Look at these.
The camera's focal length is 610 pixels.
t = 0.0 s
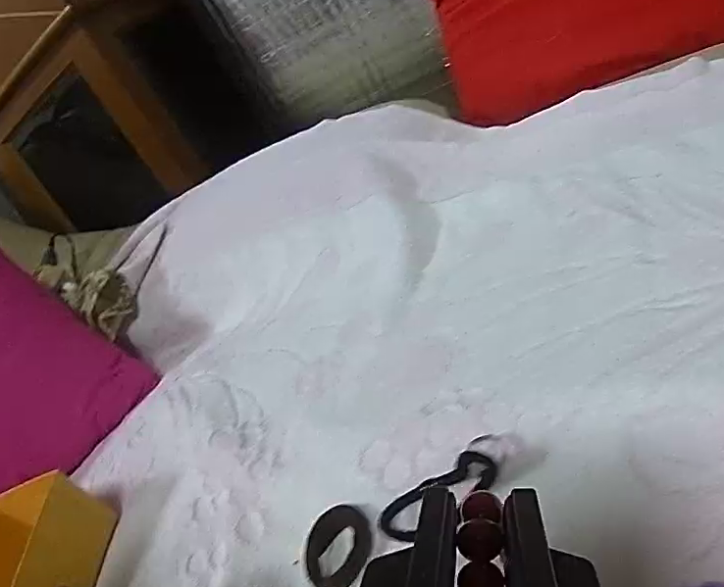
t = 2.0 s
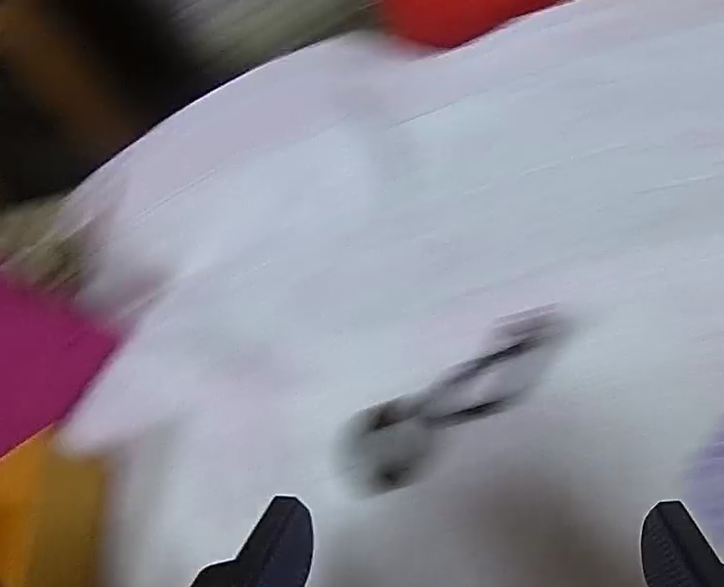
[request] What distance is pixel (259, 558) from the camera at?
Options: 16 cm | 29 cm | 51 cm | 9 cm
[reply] 9 cm
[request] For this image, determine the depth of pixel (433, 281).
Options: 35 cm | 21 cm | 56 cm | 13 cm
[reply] 35 cm
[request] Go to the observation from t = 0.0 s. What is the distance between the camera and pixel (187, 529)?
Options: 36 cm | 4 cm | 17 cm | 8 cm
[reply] 36 cm
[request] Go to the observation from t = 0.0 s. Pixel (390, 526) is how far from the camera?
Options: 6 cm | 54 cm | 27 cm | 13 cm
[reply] 27 cm
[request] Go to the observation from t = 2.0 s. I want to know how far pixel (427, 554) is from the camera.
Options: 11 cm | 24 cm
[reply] 24 cm
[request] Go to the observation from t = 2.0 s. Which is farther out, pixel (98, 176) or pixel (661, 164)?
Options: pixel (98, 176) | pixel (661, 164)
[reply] pixel (98, 176)
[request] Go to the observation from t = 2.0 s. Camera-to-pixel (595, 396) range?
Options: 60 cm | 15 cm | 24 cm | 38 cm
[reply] 24 cm
